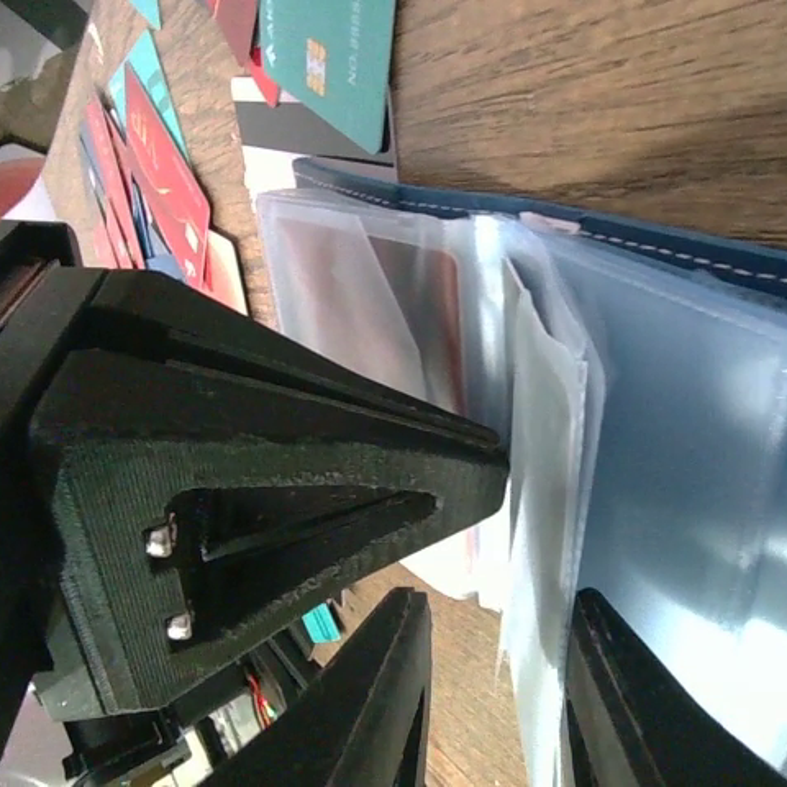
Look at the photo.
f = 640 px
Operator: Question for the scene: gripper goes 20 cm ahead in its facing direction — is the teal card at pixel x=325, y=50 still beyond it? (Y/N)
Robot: N.
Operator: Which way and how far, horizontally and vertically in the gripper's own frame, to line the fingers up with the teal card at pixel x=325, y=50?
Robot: The gripper should go 3.8 cm left and 8.1 cm up.
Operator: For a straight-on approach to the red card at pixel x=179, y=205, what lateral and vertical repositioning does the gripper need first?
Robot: You'd go 12.8 cm left and 3.1 cm up.
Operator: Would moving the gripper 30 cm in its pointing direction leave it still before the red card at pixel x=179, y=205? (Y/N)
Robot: N.
